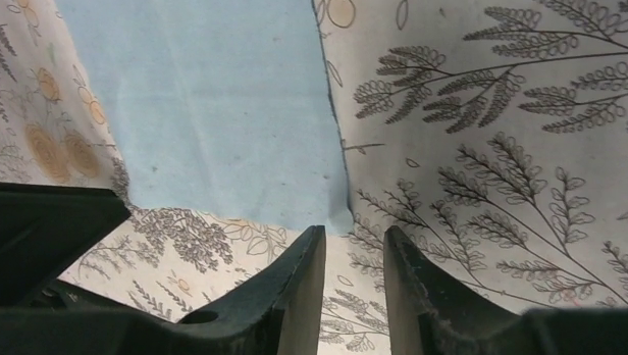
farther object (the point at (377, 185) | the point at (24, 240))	the point at (24, 240)
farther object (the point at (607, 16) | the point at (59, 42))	the point at (59, 42)
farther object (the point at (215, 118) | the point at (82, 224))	the point at (82, 224)
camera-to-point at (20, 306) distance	20.5 cm
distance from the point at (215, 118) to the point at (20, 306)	12.4 cm
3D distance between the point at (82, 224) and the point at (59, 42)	8.6 cm
